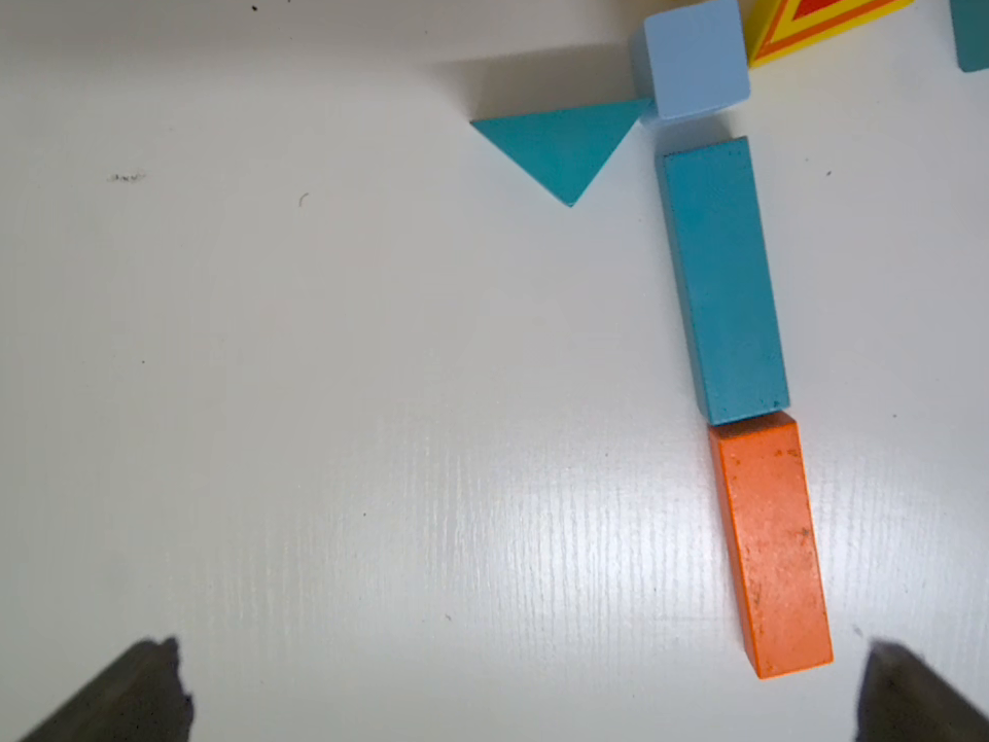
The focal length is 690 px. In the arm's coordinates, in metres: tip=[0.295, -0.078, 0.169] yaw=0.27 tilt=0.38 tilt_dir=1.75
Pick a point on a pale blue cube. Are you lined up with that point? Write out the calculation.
Pale blue cube: at (696, 56)
Spot straight below the gripper: (507, 392)
Offset right in the picture ≈ 0.057 m
Offset up in the picture ≈ 0.107 m
Picture right, in the arm's axes = (cos(yaw), sin(yaw)) = (cos(0.27), sin(0.27)) = (0.964, 0.267)
Picture up, in the arm's axes = (-sin(yaw), cos(yaw)) = (-0.267, 0.964)
Move = offset right × picture right + offset up × picture up = 0.057 × (0.964, 0.267) + 0.107 × (-0.267, 0.964) = (0.026, 0.118) m
Target = tip + move = (0.295, -0.078) + (0.026, 0.118) = (0.321, 0.040) m
Length of the move = √(0.026² + 0.118²) = 0.121 m
Lined up (within 0.02 m)? 0.121 ≥ 0.02, so no
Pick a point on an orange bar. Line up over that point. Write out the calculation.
Orange bar: at (773, 544)
Spot straight below the gripper: (507, 392)
Offset right in the picture ≈ 0.095 m
Offset up in the picture ≈ -0.049 m
Picture right, in the arm's axes = (cos(yaw), sin(yaw)) = (cos(0.27), sin(0.27)) = (0.964, 0.267)
Picture up, in the arm's axes = (-sin(yaw), cos(yaw)) = (-0.267, 0.964)
Move = offset right × picture right + offset up × picture up = 0.095 × (0.964, 0.267) + (-0.049) × (-0.267, 0.964) = (0.105, -0.022) m
Target = tip + move = (0.295, -0.078) + (0.105, -0.022) = (0.400, -0.100) m
Length of the move = √(0.105² + (-0.022)²) = 0.107 m
Lined up to begin with (within 0.02 m)? 0.107 ≥ 0.02, so no
